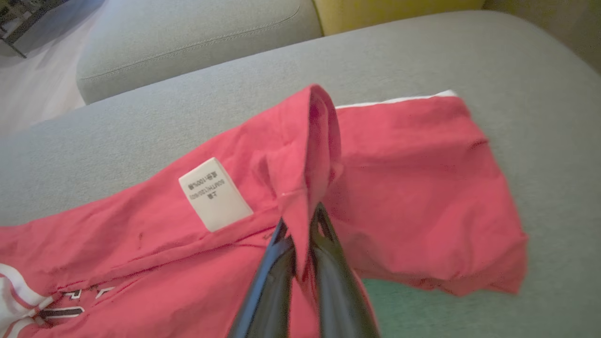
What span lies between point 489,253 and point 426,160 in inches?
2.71

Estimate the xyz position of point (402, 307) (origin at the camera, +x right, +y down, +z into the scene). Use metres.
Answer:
(0.072, 0.098, 0.155)

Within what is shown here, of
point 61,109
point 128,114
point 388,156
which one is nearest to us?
point 388,156

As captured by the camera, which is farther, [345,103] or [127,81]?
[127,81]

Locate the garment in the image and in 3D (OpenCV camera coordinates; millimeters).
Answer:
(399,188), at (68, 13, 159)

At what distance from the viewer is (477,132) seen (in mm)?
174

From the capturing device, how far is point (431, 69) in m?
0.27

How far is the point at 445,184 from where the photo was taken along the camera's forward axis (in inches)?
6.31

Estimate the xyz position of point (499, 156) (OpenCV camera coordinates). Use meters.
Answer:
(0.171, -0.010, 0.196)

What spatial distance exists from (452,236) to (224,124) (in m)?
0.24

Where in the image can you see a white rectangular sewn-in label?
(215,193)

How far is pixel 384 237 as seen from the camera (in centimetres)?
14.2

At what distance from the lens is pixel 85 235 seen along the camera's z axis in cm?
17.8

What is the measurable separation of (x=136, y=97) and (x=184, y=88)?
8.1 cm

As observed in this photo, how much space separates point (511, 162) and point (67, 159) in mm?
490

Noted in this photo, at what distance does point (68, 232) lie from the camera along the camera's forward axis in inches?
7.53

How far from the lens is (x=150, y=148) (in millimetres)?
268

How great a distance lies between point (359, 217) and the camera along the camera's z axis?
149 millimetres

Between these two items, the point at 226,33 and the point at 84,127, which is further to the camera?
the point at 226,33
